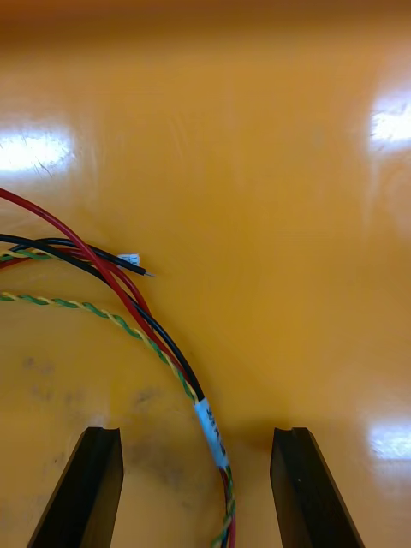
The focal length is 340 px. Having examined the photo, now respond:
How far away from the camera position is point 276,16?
3.24 inches

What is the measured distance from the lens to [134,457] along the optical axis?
10.9 centimetres

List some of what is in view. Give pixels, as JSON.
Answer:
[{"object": "cable", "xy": [145, 330]}]

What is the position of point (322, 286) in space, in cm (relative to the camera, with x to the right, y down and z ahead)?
(3.5, 0.4, 9.5)

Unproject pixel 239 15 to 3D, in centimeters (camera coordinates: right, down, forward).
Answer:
(1.0, -6.4, 8.3)

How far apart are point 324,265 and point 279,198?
0.023m

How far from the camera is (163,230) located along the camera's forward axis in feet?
0.310

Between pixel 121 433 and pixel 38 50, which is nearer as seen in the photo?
pixel 38 50

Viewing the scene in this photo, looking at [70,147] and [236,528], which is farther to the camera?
[236,528]

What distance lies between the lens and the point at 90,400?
106 mm

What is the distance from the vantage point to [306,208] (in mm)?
91

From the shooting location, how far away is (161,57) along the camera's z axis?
3.37 inches

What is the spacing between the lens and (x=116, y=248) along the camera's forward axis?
0.096 metres

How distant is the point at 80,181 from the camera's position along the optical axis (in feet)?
0.306

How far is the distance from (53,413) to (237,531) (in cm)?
7.3

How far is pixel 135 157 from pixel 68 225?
0.027 metres

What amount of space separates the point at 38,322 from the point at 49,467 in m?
0.052
